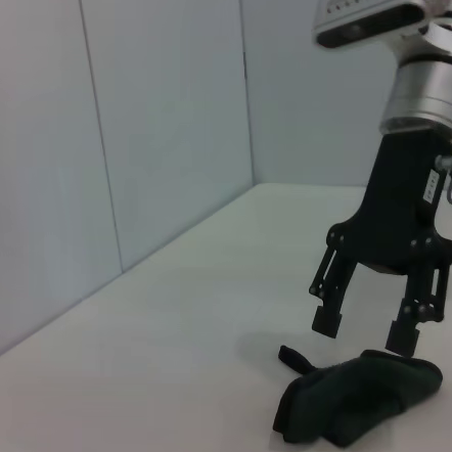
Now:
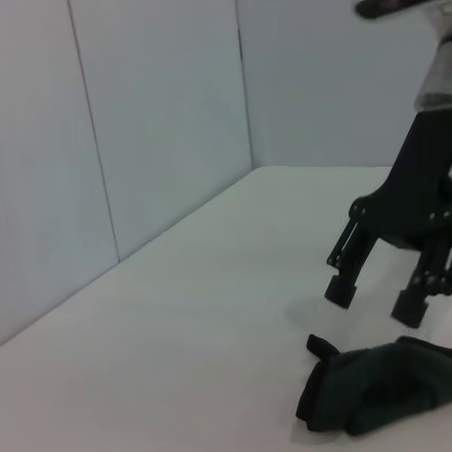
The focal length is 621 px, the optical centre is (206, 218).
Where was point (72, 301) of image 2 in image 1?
[76, 310]
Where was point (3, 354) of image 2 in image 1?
[10, 359]
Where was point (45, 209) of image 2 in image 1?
[54, 220]
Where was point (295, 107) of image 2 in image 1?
[296, 127]
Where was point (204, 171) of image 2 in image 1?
[206, 186]
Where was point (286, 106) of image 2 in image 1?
[288, 126]
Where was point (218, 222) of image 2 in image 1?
[219, 236]
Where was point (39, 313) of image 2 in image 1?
[45, 321]
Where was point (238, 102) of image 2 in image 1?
[241, 120]
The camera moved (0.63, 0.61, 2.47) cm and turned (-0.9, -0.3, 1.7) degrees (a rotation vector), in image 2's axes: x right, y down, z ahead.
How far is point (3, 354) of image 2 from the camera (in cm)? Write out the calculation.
Same point in image 1: (10, 359)
Lens distortion: small
With the camera's turn undone = (10, 359) rotated by (0.9, 0.3, -1.7) degrees = (18, 354)
Parallax in x = 18 - 3 = 15 px
Pixels from centre = 18 - 206 = -188 px
Depth = (focal length × move right - pixels from centre × move ahead) / parallax = (621 × 0.63 - (-188) × 2.47) / 15 = (391.23 - (-464.36)) / 15 = 855.59 / 15 = 57.0 cm
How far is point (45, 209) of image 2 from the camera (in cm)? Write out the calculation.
Same point in image 1: (54, 220)
Lens distortion: small
With the camera's turn undone = (54, 220) rotated by (0.9, 0.3, -1.7) degrees = (57, 215)
Parallax in x = 57 - 45 = 12 px
Pixels from centre = 57 - 206 = -149 px
Depth = (focal length × move right - pixels from centre × move ahead) / parallax = (621 × 0.63 - (-149) × 2.47) / 12 = (391.23 - (-368.03)) / 12 = 759.26 / 12 = 63.3 cm
